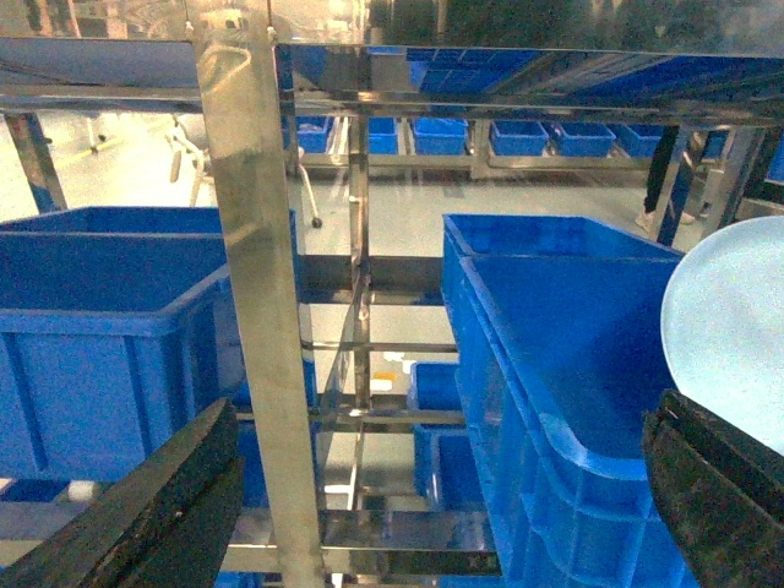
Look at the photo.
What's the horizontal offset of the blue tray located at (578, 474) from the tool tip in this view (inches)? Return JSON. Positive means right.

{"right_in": 3.1}

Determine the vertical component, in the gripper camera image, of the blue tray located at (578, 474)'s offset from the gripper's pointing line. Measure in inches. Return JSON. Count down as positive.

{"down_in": 5.0}

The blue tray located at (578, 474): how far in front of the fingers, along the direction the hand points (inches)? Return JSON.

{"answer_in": 3.6}

